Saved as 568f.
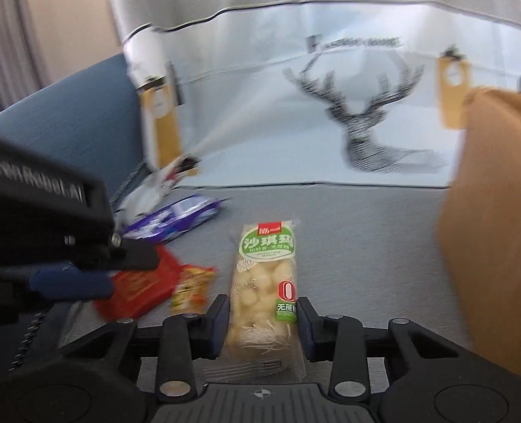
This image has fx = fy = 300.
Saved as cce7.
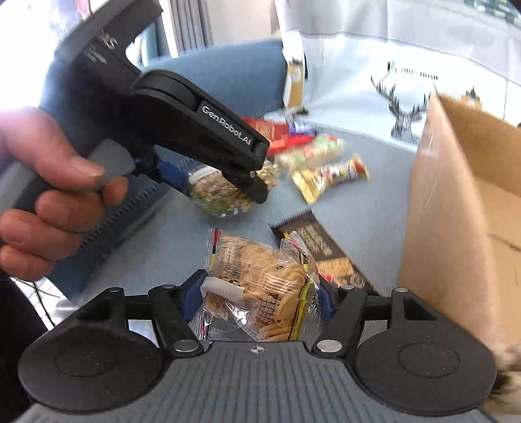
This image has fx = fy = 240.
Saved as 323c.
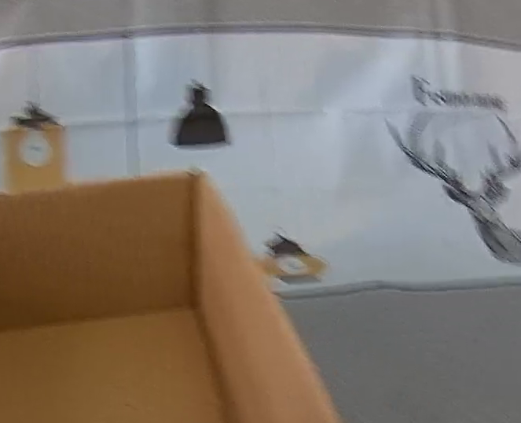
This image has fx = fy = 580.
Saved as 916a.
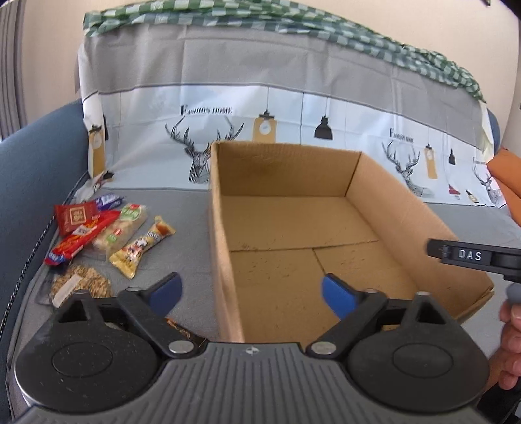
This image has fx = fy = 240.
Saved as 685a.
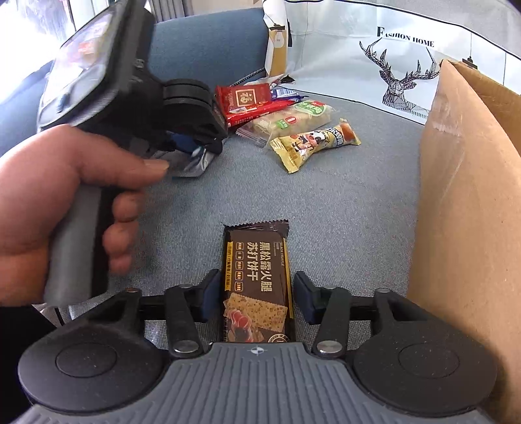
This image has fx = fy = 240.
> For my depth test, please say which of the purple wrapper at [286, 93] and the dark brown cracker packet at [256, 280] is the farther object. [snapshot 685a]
the purple wrapper
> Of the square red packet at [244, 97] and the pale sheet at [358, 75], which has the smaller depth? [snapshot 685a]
The square red packet, it seems.
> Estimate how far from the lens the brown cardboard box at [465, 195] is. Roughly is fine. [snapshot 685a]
I'd estimate 10 centimetres.
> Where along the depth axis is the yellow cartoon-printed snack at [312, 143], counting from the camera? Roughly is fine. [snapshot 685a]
About 24 centimetres.
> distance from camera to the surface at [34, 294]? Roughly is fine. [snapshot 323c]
That's 38 centimetres.
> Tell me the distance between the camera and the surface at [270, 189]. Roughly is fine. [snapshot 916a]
Roughly 43 centimetres.
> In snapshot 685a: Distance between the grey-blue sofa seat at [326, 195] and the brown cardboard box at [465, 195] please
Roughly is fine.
About 14 centimetres.
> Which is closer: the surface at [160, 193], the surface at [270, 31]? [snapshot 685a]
The surface at [160, 193].
